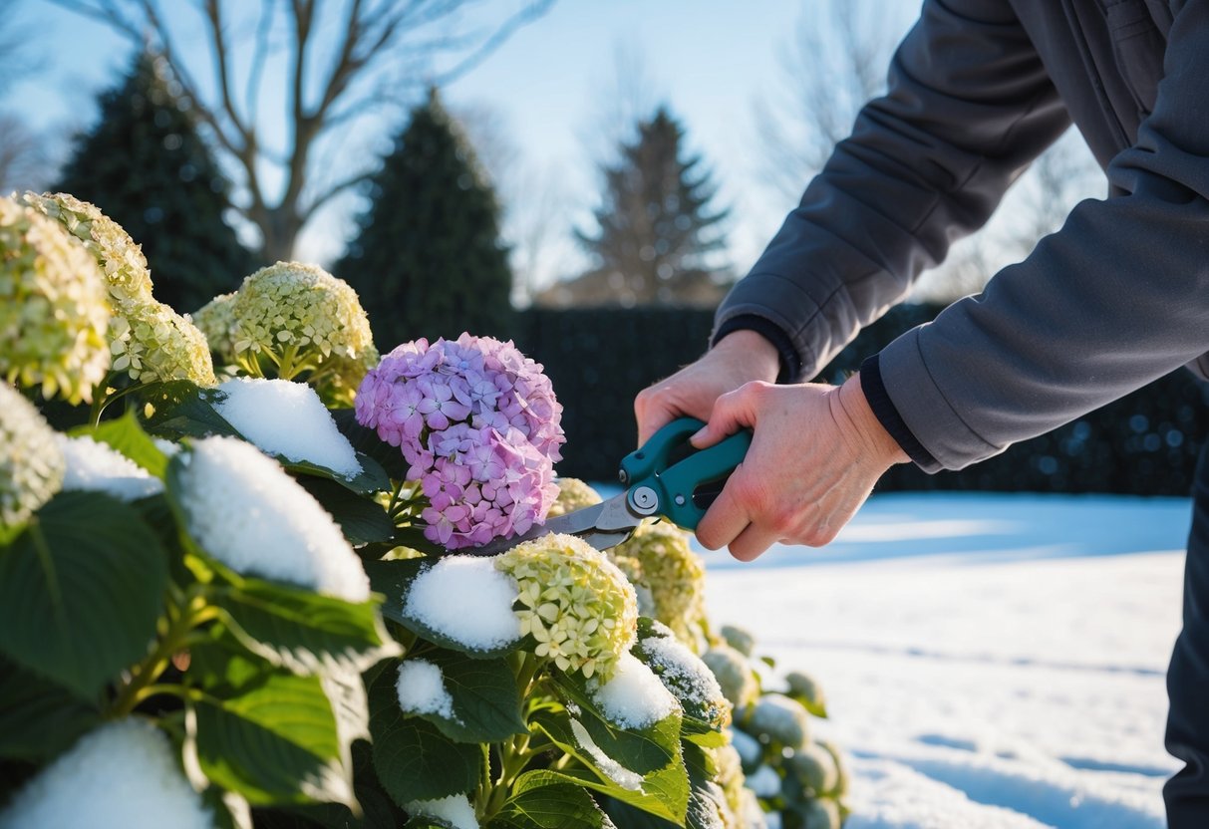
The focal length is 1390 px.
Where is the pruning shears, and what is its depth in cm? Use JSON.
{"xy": [648, 489], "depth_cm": 88.6}
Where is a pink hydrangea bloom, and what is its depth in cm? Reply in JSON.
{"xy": [469, 432], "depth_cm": 76.0}
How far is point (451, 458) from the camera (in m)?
0.76
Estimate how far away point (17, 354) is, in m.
0.55
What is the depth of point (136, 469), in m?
0.60
